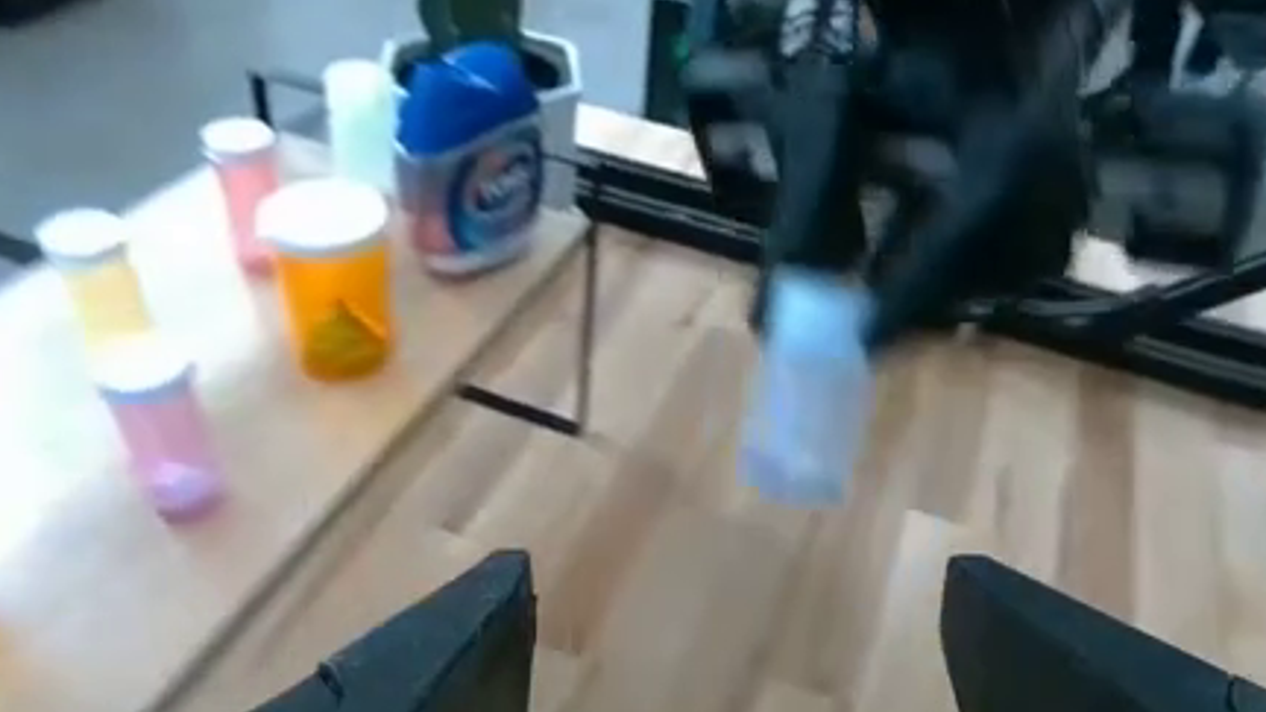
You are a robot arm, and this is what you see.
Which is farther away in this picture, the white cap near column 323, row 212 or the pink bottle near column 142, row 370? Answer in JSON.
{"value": "white cap"}
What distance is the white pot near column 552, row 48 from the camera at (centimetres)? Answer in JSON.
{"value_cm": 66.3}
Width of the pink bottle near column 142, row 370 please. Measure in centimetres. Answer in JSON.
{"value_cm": 2.4}
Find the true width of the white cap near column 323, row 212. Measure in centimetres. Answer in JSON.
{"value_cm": 4.7}
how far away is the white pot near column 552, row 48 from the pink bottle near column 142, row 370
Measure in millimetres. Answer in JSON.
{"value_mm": 461}
